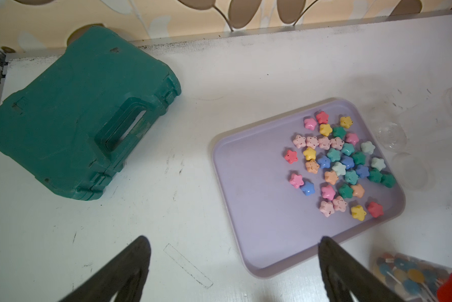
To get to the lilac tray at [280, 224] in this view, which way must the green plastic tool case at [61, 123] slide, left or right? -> Right
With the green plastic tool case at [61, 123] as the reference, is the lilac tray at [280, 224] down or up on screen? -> Down
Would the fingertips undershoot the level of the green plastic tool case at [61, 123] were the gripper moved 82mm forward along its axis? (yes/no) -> Yes
